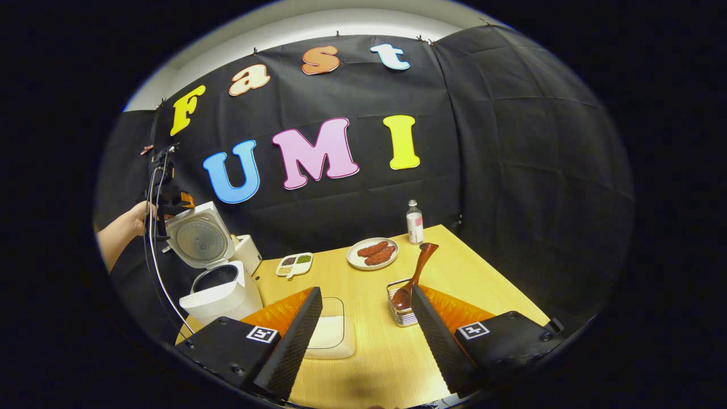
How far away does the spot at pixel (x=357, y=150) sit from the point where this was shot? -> About 789 mm.
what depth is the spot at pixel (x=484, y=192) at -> It's 811 mm away.
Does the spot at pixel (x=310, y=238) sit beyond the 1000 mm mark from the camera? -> no
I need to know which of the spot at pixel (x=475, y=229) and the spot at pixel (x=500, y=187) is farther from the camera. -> I think the spot at pixel (x=475, y=229).
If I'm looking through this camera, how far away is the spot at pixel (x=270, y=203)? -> Approximately 774 mm.
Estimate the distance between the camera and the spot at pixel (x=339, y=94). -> Around 691 mm.
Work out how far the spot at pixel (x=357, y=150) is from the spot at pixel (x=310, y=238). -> 532 mm or so.
